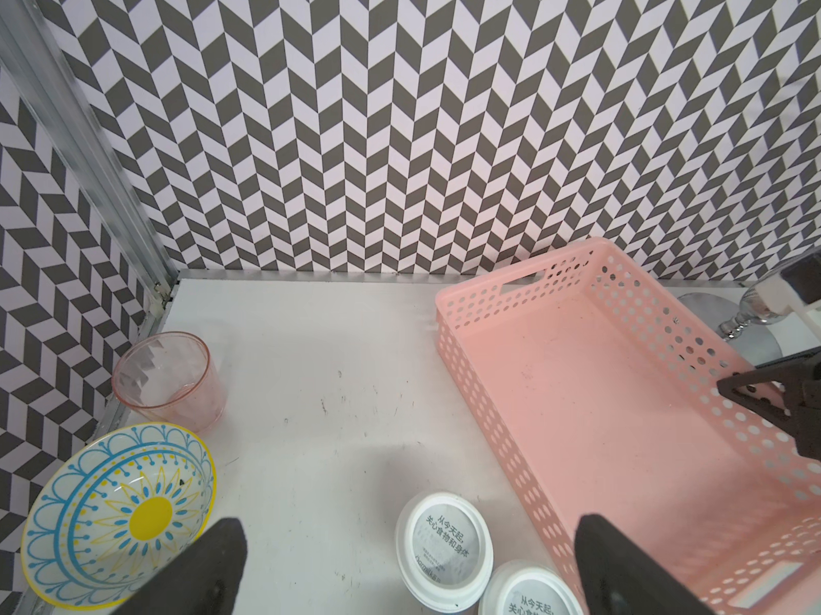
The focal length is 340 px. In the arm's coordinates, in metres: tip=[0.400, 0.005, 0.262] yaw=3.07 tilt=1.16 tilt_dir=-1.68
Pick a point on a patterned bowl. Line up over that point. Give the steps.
Patterned bowl: at (121, 507)
Going straight down, the gripper lands at: (357, 591)
Offset right in the image: about -0.201 m
Offset up in the image: about 0.051 m
Image right, in the arm's axes = (cos(yaw), sin(yaw)) = (cos(3.07), sin(3.07)) = (-0.997, 0.072)
Image up, in the arm's axes = (-sin(yaw), cos(yaw)) = (-0.072, -0.997)
Move = offset right * image right + offset up * image up = -0.201 * (-0.997, 0.072) + 0.051 * (-0.072, -0.997) = (0.197, -0.065) m
New position = tip + move = (0.400, 0.005) + (0.197, -0.065) = (0.597, -0.060) m
Distance to move = sqrt(0.197^2 + (-0.065)^2) = 0.207 m
Already lined up (within 0.02 m)? 0.207 >= 0.02, so no
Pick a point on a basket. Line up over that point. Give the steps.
Basket: at (587, 366)
Going straight down, the gripper lands at: (357, 591)
Offset right in the image: about 0.275 m
Offset up in the image: about 0.215 m
Image right, in the arm's axes = (cos(yaw), sin(yaw)) = (cos(3.07), sin(3.07)) = (-0.997, 0.072)
Image up, in the arm's axes = (-sin(yaw), cos(yaw)) = (-0.072, -0.997)
Move = offset right * image right + offset up * image up = 0.275 * (-0.997, 0.072) + 0.215 * (-0.072, -0.997) = (-0.290, -0.195) m
New position = tip + move = (0.400, 0.005) + (-0.290, -0.195) = (0.110, -0.190) m
Distance to move = sqrt((-0.290)^2 + (-0.195)^2) = 0.349 m
Already lined up (within 0.02 m)? 0.349 >= 0.02, so no
